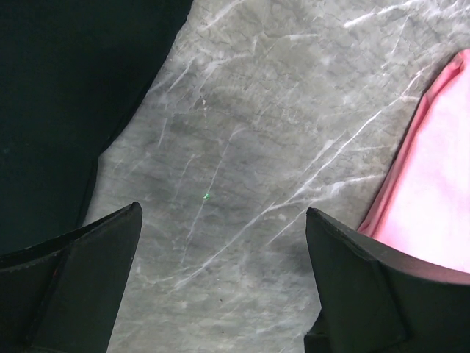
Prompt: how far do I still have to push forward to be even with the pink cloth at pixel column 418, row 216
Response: About 0.065 meters, forward only.

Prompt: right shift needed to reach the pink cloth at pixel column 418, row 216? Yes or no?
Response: yes

